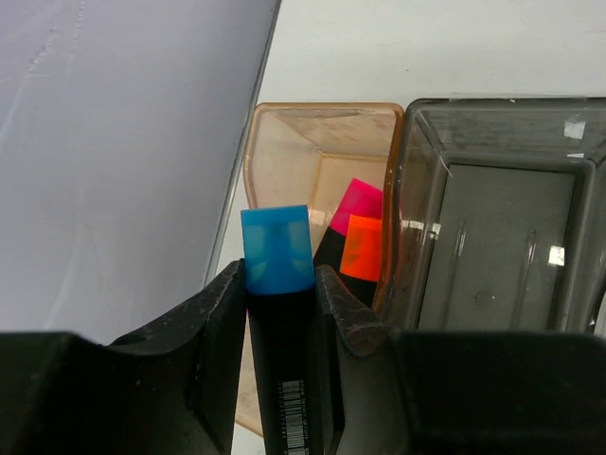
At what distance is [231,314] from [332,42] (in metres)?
0.210

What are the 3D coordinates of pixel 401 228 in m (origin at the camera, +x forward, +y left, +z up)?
(0.166, -0.047, 0.001)

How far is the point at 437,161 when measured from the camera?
0.205 meters

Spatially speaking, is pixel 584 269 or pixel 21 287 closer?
pixel 584 269

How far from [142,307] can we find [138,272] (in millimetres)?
30

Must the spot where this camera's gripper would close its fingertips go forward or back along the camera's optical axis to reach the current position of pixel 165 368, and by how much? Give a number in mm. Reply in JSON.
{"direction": "back", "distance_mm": 87}

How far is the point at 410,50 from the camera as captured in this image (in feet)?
0.735

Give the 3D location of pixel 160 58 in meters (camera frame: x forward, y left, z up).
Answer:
(0.251, 0.092, 0.118)

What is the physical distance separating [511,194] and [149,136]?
0.229m

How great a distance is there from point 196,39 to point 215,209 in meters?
0.135

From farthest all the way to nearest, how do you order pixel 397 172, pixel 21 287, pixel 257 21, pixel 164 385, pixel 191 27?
pixel 257 21 → pixel 191 27 → pixel 21 287 → pixel 397 172 → pixel 164 385

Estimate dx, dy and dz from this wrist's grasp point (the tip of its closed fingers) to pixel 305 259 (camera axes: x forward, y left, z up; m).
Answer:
(-0.015, -0.009, 0.007)

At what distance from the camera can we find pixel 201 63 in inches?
11.03

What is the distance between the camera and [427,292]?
204mm

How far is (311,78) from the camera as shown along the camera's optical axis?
258 millimetres

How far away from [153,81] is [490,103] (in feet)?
0.693

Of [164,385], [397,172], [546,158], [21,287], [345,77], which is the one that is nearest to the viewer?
[164,385]

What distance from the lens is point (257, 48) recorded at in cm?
32.5

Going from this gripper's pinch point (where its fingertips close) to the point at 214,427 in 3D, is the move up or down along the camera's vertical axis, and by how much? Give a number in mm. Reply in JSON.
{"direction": "down", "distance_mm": 35}

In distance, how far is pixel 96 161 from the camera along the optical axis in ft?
0.759

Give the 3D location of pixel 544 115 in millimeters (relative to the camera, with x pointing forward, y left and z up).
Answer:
(136, -92, 43)

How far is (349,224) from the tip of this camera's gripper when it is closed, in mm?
71

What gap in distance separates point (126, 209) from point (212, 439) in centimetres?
19.9

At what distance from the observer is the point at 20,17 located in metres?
0.184

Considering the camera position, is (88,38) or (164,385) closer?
(164,385)

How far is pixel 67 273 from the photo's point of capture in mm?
232

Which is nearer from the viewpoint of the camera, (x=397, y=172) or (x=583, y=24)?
(x=397, y=172)
